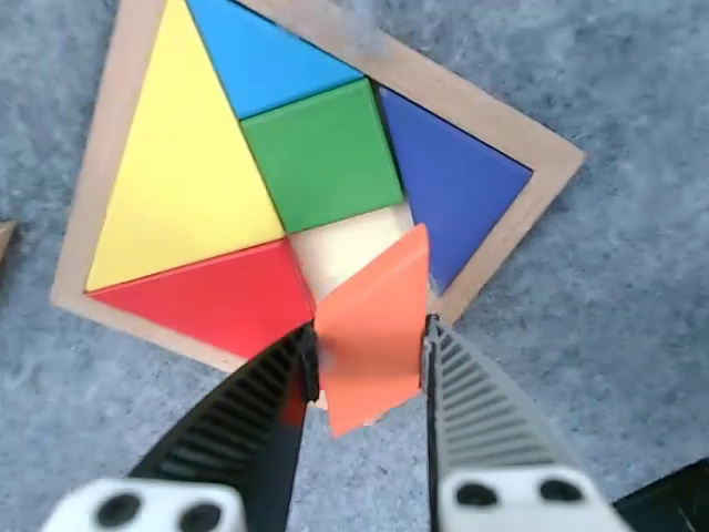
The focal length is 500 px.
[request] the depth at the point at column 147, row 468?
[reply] Depth: 8.1 cm.
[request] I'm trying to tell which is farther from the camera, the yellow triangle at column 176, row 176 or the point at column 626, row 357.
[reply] I think the point at column 626, row 357.
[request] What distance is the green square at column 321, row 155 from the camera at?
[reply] Approximately 13.3 cm.
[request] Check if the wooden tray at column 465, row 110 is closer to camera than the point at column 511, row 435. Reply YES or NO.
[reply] NO.
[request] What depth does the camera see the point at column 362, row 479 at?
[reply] 21.6 cm, roughly.
